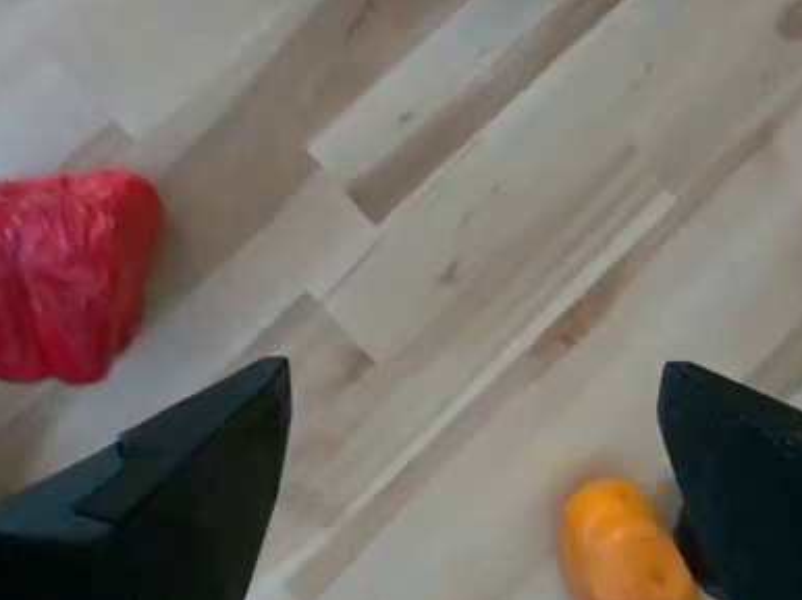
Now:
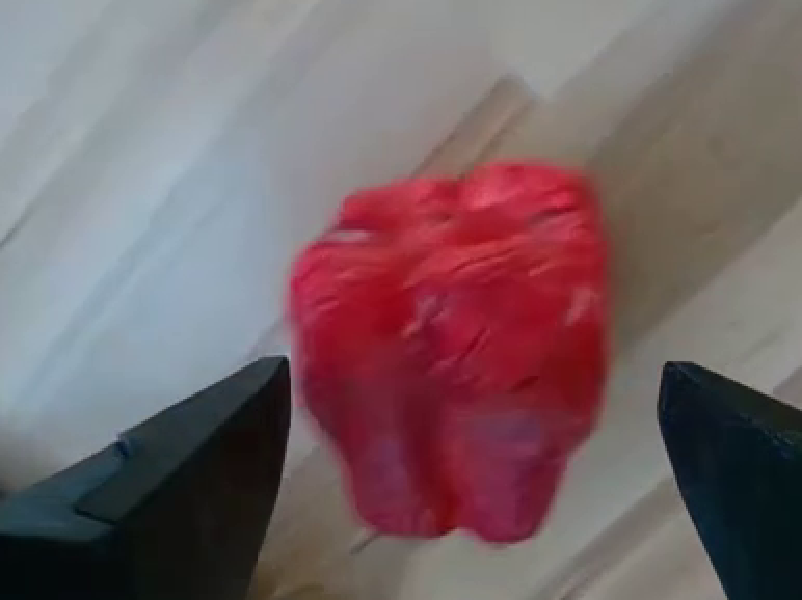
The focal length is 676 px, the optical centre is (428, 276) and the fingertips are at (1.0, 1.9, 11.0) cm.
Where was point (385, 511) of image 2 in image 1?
[4, 363]
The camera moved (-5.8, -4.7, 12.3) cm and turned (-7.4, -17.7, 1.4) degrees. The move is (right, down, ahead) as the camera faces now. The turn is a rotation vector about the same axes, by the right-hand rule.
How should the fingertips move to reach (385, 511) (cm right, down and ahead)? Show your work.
Same point in image 1: (4, 363)
Lens distortion: small
With the camera's turn undone = (4, 363) rotated by (7.4, 17.7, -1.4) degrees = (258, 276)
Parallax in y = 276 − 511 = -235 px
Pixels from centre = 276 − 276 = 0 px
Depth = (focal length × move down − pixels from centre × move ahead) ÷ parallax = (676 × (-4.7) − 0 × 12.3) ÷ (-235) = (-3177.2 − 0) ÷ (-235) = -3177.2 ÷ (-235) = 13.5 cm
Right of the camera = (x − centre x) × depth ÷ focal length = (385 − 428) × 13.5 ÷ 676 = -0.9 cm
Down from the camera = (y − centre y) × depth ÷ focal length = (511 − 276) × 13.5 ÷ 676 = 4.7 cm
Offset = (right, down, depth) − fingertips = (-0.9, 4.7, 13.5) − (1.0, 1.9, 11.0) = (-1.9, 2.8, 2.5) cm
Would closing now pinch that exact spot? no
